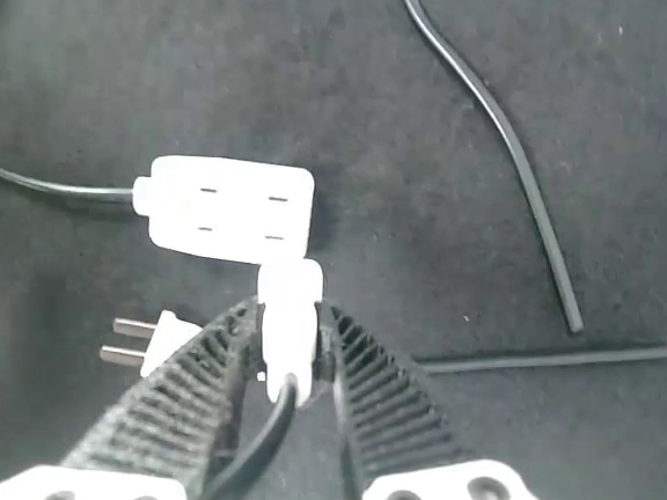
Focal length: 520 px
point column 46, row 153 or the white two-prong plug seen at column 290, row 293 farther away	Point column 46, row 153
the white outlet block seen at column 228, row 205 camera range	0.167 m
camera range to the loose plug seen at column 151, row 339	0.184 m
